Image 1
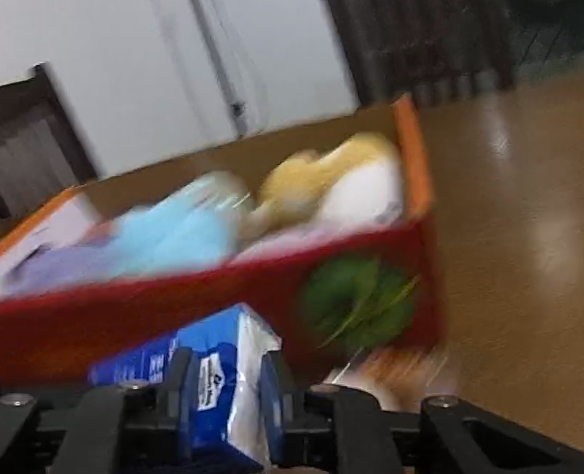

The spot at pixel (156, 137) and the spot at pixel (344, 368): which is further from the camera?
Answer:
spot at pixel (156, 137)
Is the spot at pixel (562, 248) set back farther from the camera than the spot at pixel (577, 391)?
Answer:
yes
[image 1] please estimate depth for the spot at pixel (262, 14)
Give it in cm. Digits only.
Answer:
185.8
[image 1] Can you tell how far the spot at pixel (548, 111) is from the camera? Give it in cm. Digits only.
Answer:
51.1
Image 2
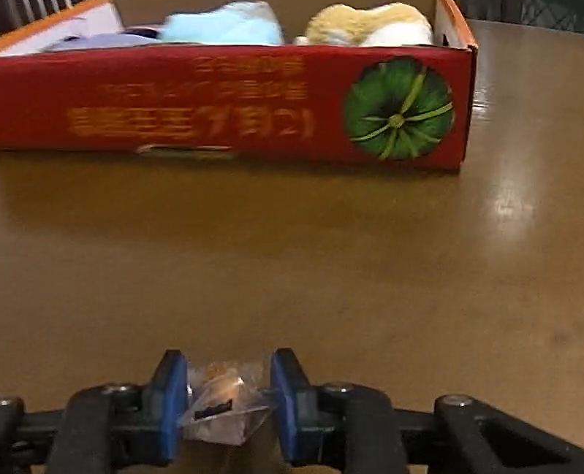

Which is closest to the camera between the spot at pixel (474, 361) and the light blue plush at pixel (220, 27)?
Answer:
spot at pixel (474, 361)
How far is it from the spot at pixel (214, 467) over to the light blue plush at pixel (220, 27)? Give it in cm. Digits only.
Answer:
27.2
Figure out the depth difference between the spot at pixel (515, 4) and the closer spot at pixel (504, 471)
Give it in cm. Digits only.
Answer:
108.1
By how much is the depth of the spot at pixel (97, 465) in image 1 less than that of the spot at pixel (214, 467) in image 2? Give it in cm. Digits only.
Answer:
8.4
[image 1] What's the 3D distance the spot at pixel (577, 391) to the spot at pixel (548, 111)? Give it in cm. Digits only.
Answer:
39.0
